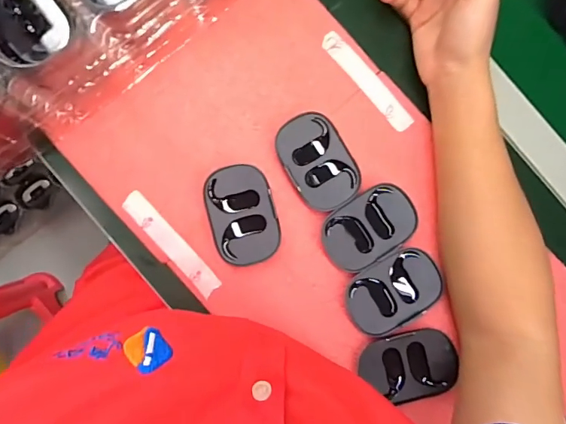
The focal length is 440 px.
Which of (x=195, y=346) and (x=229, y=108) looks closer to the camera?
(x=195, y=346)

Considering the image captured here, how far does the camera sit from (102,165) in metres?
0.398

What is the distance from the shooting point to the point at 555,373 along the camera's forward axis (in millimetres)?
326

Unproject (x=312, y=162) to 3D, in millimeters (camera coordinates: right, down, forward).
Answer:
(27, -45, 397)

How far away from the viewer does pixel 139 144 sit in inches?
15.79

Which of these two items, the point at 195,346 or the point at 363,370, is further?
the point at 363,370

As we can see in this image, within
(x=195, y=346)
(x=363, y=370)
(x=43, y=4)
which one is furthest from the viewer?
(x=363, y=370)

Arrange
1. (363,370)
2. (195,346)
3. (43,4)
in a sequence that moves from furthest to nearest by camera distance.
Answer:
1. (363,370)
2. (43,4)
3. (195,346)

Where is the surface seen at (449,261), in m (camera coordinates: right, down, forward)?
(0.146, 0.044, 0.383)

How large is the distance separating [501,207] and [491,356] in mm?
117

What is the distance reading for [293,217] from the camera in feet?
1.323

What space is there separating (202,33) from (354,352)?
322 mm

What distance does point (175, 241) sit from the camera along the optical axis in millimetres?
397

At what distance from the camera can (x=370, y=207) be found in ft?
1.312

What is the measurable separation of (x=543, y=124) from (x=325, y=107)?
0.217 m

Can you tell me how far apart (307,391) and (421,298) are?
156 millimetres

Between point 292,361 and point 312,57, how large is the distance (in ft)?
0.893

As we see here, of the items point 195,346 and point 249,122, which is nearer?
point 195,346

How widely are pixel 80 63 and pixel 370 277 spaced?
295 millimetres

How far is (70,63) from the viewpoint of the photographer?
33.0 cm

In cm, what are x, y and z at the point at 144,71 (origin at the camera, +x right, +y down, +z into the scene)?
(-12.6, -12.8, 39.8)

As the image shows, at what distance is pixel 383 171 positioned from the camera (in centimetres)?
41.5

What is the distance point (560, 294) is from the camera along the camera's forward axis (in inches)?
16.46
